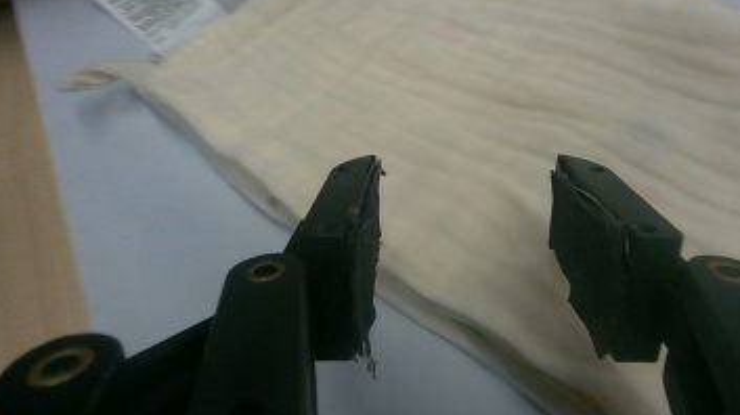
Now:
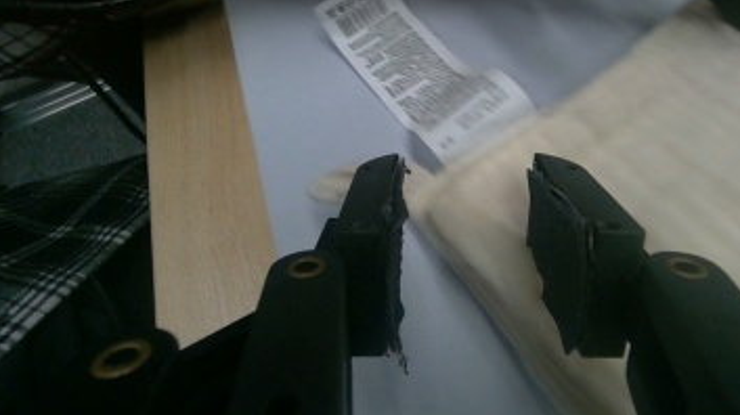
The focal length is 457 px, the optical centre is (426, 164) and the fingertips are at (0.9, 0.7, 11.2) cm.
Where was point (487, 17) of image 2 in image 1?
out of view
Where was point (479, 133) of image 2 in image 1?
[183, 30]
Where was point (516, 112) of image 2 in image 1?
[209, 13]
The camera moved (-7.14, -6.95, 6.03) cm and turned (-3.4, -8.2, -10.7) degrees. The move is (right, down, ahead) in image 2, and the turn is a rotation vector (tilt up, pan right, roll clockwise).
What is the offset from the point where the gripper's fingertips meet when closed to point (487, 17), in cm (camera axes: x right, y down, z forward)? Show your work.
In image 1: out of view, so can't triangulate
Depth ≈ 16.2 cm
Right of the camera = (x − centre x) × depth / focal length = (487 − 426) × 16.2 / 457 = 2.2 cm
Down from the camera = (y − centre y) × depth / focal length = (17 − 164) × 16.2 / 457 = -5.2 cm
From the fingertips = (right, down, depth) − fingertips = (2.2, -5.2, 16.2) − (0.9, 0.7, 11.2) = (1.3, -5.9, 5.0) cm
Would the fingertips close on that exact spot? no
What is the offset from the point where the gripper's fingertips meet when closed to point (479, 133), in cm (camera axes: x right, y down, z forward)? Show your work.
In image 1: (183, 30)
Lens distortion: small
With the camera's turn undone = (183, 30) rotated by (3.4, 8.2, 10.7) degrees = (287, -27)
Parallax in x = 287 − 479 = -192 px
Pixels from centre = 287 − 426 = -139 px
Depth = (focal length × move right − pixels from centre × move ahead) / parallax = (457 × (-7.14) − (-139) × 6.03) / (-192) = (-3262.98 − (-838.17)) / (-192) = -2424.81 / (-192) = 12.6 cm
Right of the camera = (x − centre x) × depth / focal length = (479 − 426) × 12.6 / 457 = 1.5 cm
Down from the camera = (y − centre y) × depth / focal length = (133 − 164) × 12.6 / 457 = -0.9 cm
From the fingertips = (right, down, depth) − fingertips = (1.5, -0.9, 12.6) − (0.9, 0.7, 11.2) = (0.6, -1.6, 1.4) cm
Would the fingertips close on that exact spot? no
